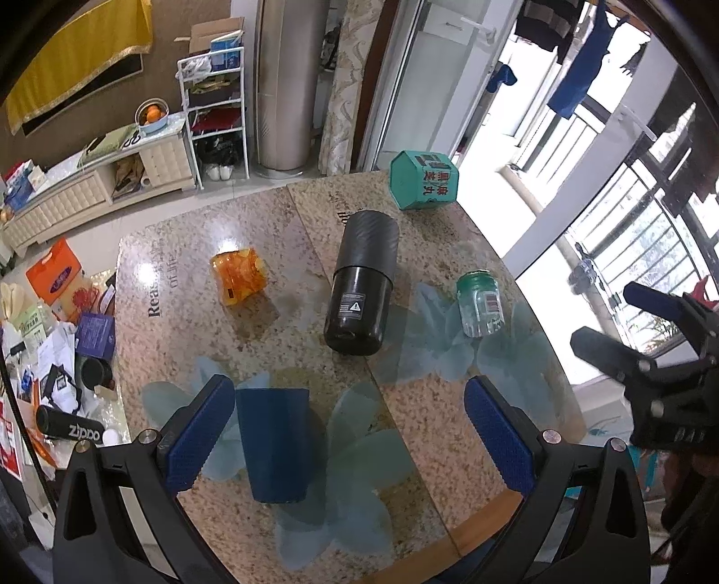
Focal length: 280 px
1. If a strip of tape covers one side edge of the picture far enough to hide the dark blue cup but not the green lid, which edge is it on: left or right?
left
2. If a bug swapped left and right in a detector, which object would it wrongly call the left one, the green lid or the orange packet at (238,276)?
the green lid
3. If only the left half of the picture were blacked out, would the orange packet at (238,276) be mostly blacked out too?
yes
